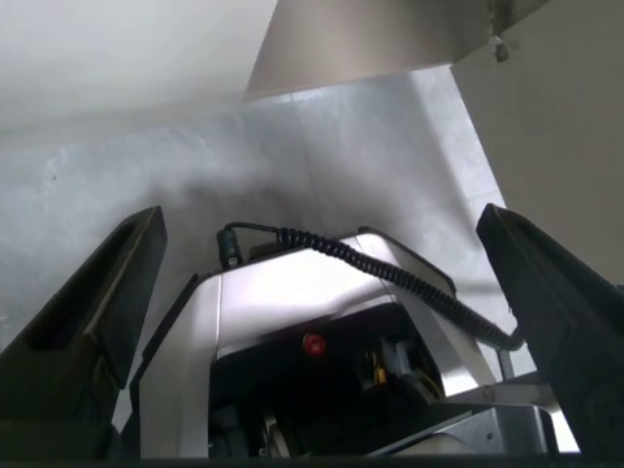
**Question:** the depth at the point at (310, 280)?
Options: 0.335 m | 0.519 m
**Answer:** 0.519 m

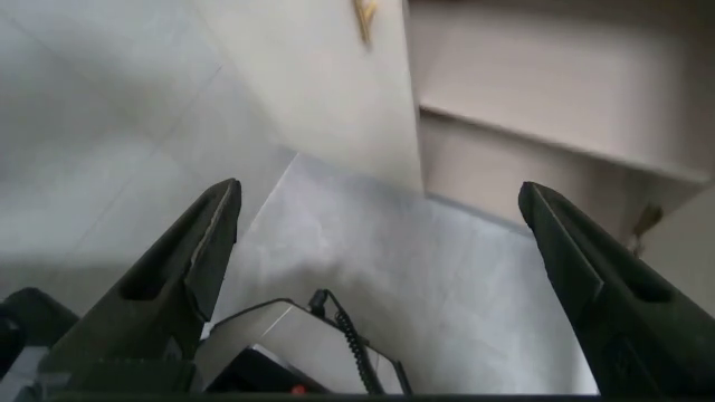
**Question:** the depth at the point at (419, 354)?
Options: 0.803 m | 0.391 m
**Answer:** 0.803 m

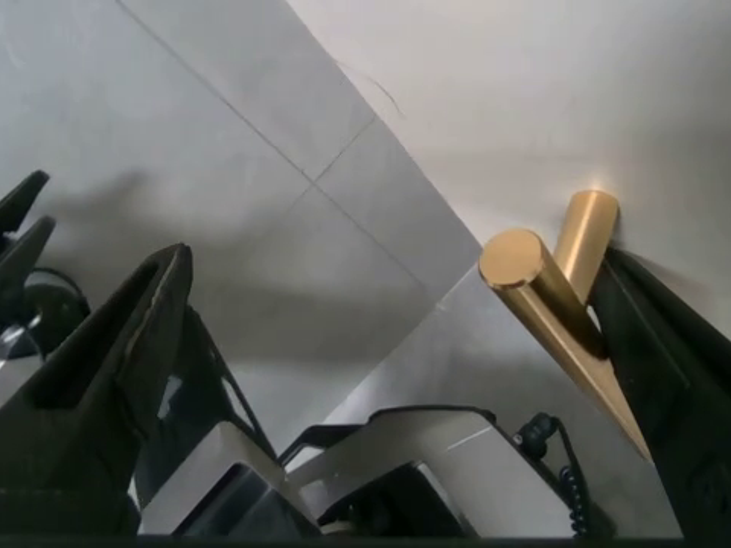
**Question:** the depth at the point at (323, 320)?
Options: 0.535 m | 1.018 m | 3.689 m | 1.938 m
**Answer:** 1.018 m

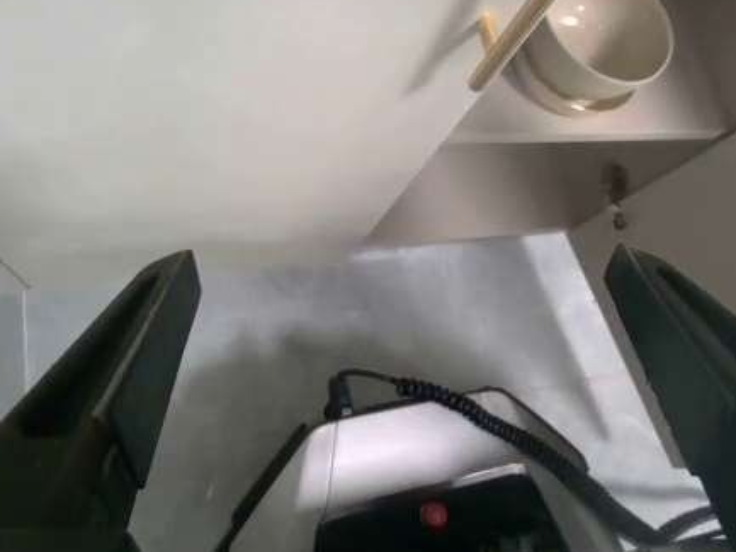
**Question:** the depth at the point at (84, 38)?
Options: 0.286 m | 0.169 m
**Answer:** 0.286 m

